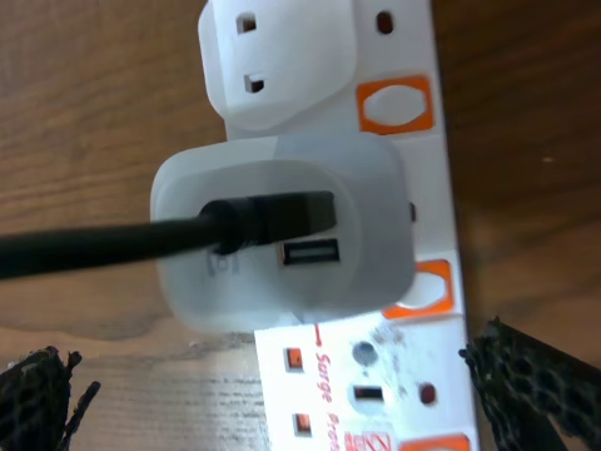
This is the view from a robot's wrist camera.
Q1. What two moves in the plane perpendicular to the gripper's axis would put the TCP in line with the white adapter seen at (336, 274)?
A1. Right: 19 mm; up: 22 mm.

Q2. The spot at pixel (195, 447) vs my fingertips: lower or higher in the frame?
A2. Lower.

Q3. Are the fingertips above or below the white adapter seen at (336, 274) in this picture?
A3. Below.

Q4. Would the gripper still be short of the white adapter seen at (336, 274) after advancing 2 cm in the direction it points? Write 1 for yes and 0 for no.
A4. 0

